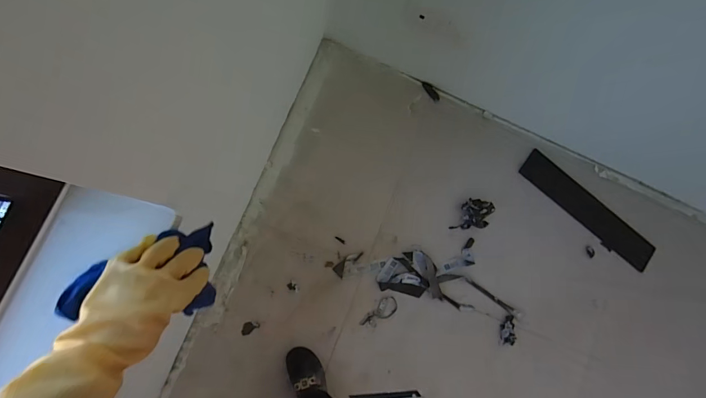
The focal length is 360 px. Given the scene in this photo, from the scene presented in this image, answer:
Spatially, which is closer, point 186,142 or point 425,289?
point 186,142

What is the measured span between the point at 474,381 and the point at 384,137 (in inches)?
29.75

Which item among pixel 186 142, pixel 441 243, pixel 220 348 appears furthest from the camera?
pixel 441 243

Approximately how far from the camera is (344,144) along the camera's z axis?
1096mm

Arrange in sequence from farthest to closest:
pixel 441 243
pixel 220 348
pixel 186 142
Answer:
pixel 441 243 → pixel 220 348 → pixel 186 142

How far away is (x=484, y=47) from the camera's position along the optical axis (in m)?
1.183

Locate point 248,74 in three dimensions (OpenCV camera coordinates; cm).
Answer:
(-26.6, -31.4, 92.2)

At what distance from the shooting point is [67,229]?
0.457 metres

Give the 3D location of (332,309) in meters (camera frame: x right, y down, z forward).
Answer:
(-0.059, 0.317, 1.043)

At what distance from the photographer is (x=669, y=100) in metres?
0.895

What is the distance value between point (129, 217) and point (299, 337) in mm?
643

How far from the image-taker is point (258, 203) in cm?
103.9

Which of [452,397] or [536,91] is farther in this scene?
[536,91]

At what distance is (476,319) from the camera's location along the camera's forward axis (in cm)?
106.3

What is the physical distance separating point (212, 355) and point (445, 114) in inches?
38.42

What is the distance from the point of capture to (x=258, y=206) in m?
1.038

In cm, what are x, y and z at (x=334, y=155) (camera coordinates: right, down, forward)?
(-5.4, -12.9, 108.0)

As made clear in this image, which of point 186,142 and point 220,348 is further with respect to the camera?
point 220,348

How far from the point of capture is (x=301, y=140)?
1.068 meters

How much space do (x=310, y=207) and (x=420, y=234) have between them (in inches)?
13.29

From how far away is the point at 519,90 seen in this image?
3.815 feet

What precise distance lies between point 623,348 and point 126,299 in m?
1.321

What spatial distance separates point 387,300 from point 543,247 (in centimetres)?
54.7
